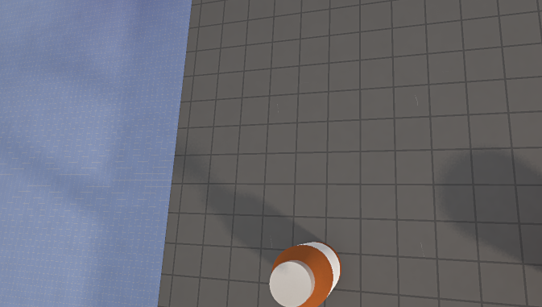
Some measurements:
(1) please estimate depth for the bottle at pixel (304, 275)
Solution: Roughly 21.1 centimetres.
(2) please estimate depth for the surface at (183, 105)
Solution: Roughly 40.9 centimetres.
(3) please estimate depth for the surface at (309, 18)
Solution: Roughly 37.9 centimetres.
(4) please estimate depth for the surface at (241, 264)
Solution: Roughly 33.7 centimetres.
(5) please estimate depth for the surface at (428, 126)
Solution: Roughly 30.7 centimetres.
